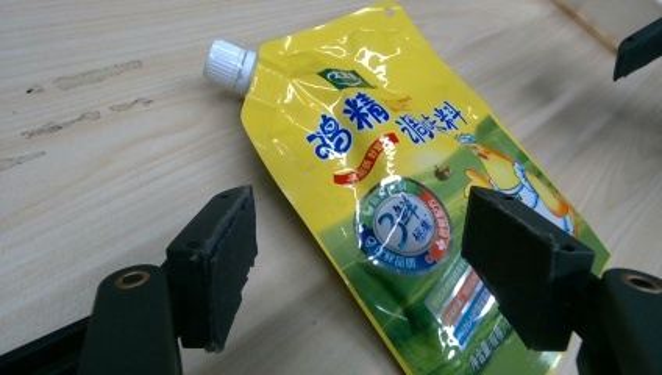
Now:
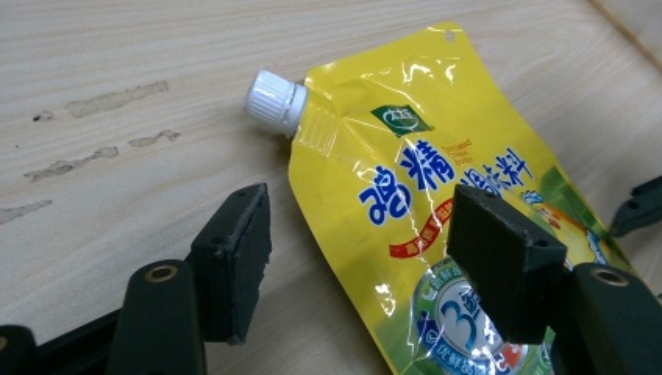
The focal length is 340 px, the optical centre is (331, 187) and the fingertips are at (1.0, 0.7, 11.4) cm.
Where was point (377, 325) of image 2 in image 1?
[322, 232]
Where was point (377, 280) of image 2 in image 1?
[323, 200]
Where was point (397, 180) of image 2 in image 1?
[340, 125]
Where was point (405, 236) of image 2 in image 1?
[347, 167]
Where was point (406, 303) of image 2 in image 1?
[348, 218]
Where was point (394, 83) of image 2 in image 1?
[338, 52]
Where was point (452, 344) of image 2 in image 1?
[387, 245]
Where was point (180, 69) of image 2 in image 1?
[152, 50]
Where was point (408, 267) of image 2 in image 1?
[349, 191]
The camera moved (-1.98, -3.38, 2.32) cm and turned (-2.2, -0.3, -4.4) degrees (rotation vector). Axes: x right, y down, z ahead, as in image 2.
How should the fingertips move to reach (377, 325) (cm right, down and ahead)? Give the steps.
In image 1: (322, 232)
Lens distortion: small
With the camera's turn undone = (322, 232) rotated by (2.2, 0.3, 4.4) degrees = (321, 218)
Shift in y = 218 − 325 = -107 px
Pixels from centre = 218 − 187 = 31 px
Depth = (focal length × move down − pixels from centre × move ahead) / shift = (340 × (-3.38) − 31 × 2.32) / (-107) = (-1149.2 − 71.92) / (-107) = -1221.12 / (-107) = 11.4 cm
Right of the camera = (x − centre x) × depth / focal length = (377 − 331) × 11.4 / 340 = 1.5 cm
Down from the camera = (y − centre y) × depth / focal length = (325 − 187) × 11.4 / 340 = 4.6 cm
Offset = (right, down, depth) − fingertips = (1.5, 4.6, 11.4) − (1.0, 0.7, 11.4) = (0.5, 3.9, 0.0) cm
Between the fingers? no
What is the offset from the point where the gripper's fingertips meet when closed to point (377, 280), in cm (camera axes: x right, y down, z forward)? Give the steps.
In image 1: (323, 200)
Lens distortion: small
With the camera's turn undone = (323, 200) rotated by (2.2, 0.3, 4.4) degrees = (324, 186)
Shift in y = 186 − 280 = -94 px
Pixels from centre = 186 − 187 = -1 px
Depth = (focal length × move down − pixels from centre × move ahead) / shift = (340 × (-3.38) − (-1) × 2.32) / (-94) = (-1149.2 − (-2.32)) / (-94) = -1146.88 / (-94) = 12.2 cm
Right of the camera = (x − centre x) × depth / focal length = (377 − 331) × 12.2 / 340 = 1.7 cm
Down from the camera = (y − centre y) × depth / focal length = (280 − 187) × 12.2 / 340 = 3.3 cm
Offset = (right, down, depth) − fingertips = (1.7, 3.3, 12.2) − (1.0, 0.7, 11.4) = (0.7, 2.6, 0.8) cm
Between the fingers? no
